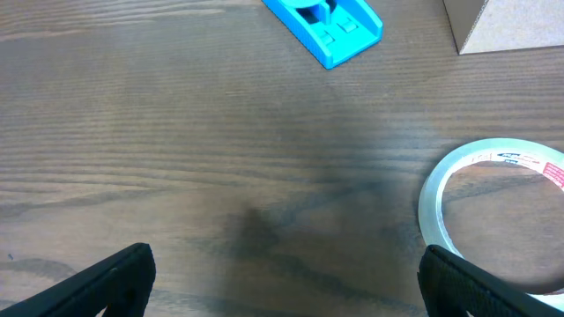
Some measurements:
[request] Please report the distance between the lens and the spot at 69,191.
[reply] ~0.214 m
[request] quick check: the spot at 126,156 or the spot at 535,147 closer to cam?
[reply] the spot at 535,147
[request] For my depth test, please say which of the spot at 92,55 and the spot at 184,238 is the farther object.
[reply] the spot at 92,55
[request] What is the distance between the camera and the spot at 251,106?
[reply] ~0.220 m
[request] Distance of the spot at 317,220 from the lens?
[reply] ~0.175 m
[request] I want to know how far the spot at 184,238 is from the spot at 92,55.
[reply] ~0.219 m
[request] Kindly provide the distance between the spot at 126,156 and the spot at 317,220.
[reply] ~0.154 m
